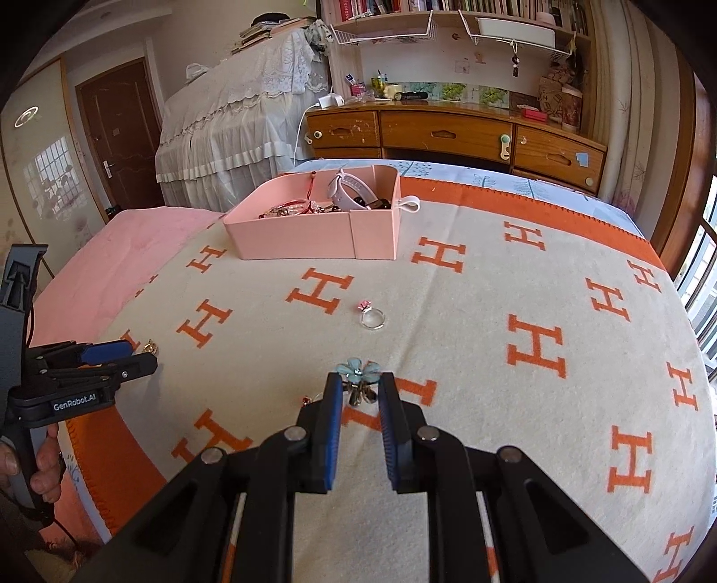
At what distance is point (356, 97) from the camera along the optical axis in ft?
3.517

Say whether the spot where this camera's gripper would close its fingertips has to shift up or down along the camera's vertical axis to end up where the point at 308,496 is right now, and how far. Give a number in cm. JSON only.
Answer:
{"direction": "down", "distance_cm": 6.0}

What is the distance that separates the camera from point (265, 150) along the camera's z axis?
105.6 centimetres

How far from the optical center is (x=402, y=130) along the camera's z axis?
0.852 meters

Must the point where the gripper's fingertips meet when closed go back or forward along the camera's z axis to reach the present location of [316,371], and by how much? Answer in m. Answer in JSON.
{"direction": "forward", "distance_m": 0.042}

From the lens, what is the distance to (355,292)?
0.218 meters

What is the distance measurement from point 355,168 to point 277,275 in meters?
0.166

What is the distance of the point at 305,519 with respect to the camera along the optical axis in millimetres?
107

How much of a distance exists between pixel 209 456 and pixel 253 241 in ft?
0.750

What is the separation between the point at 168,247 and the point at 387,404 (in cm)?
80.6

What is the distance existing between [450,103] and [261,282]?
1229 millimetres

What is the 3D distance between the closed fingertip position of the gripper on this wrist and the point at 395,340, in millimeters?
59

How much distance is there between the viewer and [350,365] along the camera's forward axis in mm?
139

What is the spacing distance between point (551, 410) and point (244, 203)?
0.347 meters

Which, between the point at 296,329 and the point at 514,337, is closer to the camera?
the point at 514,337

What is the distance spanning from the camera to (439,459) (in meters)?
0.066

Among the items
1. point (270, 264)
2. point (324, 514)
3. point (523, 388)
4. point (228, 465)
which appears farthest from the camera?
point (270, 264)

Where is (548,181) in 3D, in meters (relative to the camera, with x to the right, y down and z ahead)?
(0.649, -0.438, 0.701)

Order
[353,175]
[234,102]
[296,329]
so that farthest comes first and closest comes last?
[234,102] > [353,175] > [296,329]

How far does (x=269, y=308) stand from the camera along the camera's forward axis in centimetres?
21.7

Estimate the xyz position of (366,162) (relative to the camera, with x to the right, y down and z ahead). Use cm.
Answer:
(1.3, -28.0, 47.0)

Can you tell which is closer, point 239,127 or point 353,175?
point 353,175

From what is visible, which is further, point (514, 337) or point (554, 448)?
point (514, 337)

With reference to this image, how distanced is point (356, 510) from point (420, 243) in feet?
0.742

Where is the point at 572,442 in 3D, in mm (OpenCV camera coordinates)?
(124, 78, 109)

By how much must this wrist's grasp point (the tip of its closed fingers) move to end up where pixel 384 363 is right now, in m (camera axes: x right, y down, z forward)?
(0.015, -0.003, 0.040)

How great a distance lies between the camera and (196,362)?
0.607 ft
